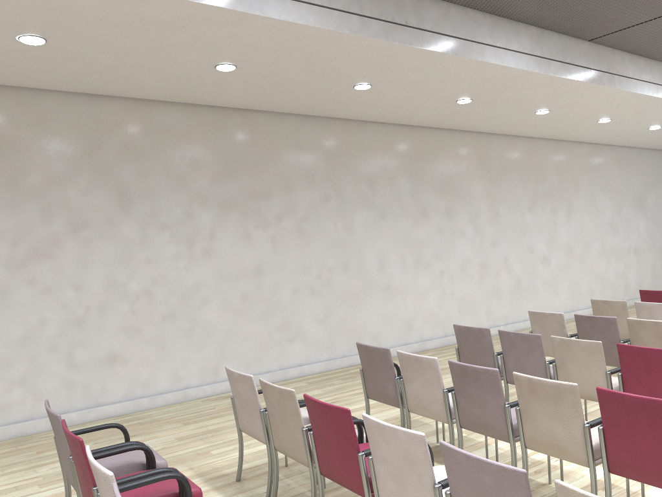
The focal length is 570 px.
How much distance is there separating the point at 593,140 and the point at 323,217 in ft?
21.8

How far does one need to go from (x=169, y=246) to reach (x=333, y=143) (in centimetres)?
279

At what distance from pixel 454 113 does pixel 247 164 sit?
309 cm

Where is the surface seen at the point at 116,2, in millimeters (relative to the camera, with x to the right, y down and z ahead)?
(-1479, -1696, 3956)

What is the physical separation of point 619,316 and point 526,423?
3.92 metres

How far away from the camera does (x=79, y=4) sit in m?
3.95

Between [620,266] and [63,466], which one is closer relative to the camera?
[63,466]

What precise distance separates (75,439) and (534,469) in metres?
3.22

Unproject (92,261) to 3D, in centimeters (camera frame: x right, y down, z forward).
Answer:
(-257, 14, 620)

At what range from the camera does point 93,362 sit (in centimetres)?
618

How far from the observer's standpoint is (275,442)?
3864 mm

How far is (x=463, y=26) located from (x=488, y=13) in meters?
0.43

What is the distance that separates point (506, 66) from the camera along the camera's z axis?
19.6ft

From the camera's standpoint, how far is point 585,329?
19.3ft

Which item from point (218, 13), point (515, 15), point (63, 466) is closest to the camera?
point (63, 466)

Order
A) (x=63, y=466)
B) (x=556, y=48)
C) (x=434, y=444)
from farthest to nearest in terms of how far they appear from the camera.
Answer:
(x=556, y=48) → (x=434, y=444) → (x=63, y=466)

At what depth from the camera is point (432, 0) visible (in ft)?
17.6

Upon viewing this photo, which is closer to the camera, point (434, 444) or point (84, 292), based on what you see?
point (434, 444)

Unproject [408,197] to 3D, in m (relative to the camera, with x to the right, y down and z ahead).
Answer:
(1.21, -0.79, 8.88)

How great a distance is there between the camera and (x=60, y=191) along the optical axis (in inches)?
237

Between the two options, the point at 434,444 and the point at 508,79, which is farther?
the point at 508,79

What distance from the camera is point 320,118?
26.1ft

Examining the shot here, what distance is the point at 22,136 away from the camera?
229 inches
